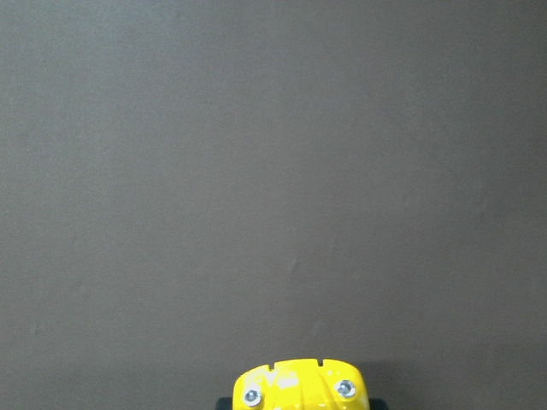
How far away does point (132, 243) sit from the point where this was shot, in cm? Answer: About 18.8 cm.
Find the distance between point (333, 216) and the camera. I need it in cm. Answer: About 18.8 cm.
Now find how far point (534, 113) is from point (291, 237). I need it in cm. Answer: About 13.2 cm.
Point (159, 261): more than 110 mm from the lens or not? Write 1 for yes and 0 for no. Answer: 1
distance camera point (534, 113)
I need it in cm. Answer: About 19.1 cm.
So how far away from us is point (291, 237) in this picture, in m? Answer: About 0.188 m.
